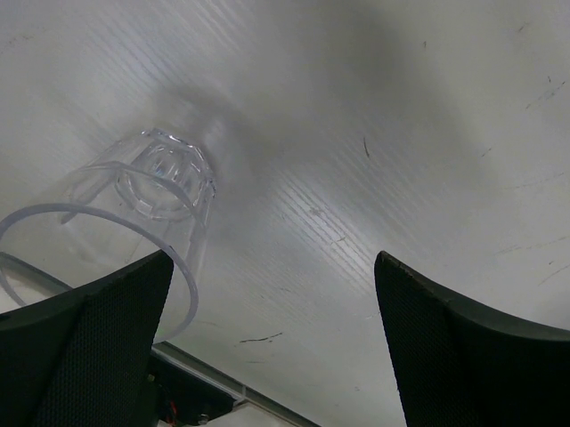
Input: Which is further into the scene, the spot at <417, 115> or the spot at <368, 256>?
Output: The spot at <368, 256>
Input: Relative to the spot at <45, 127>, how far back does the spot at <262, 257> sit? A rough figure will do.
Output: Roughly 2 inches
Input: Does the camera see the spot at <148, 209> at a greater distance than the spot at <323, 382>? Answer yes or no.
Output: No
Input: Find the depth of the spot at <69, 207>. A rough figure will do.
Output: Roughly 9 inches
